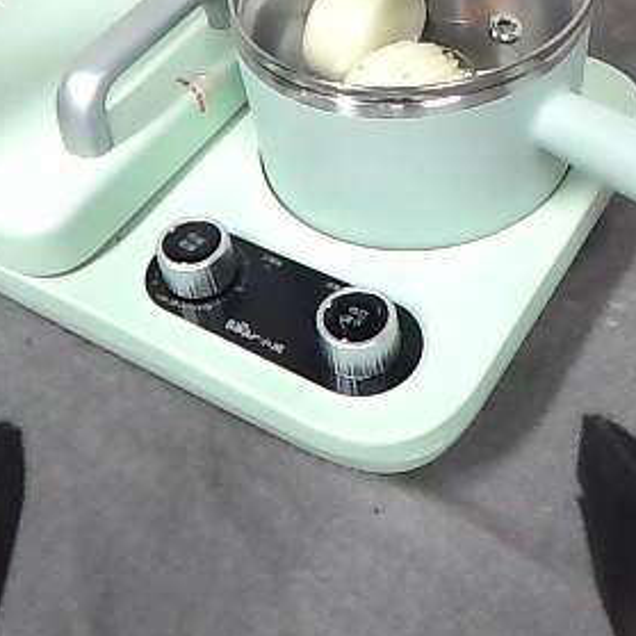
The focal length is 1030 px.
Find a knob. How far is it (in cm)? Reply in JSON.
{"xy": [194, 254], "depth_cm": 44.3}
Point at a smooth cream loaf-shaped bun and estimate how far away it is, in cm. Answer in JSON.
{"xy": [361, 14], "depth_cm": 46.3}
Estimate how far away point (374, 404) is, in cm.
40.1
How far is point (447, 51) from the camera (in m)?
0.480
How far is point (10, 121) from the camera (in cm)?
50.0
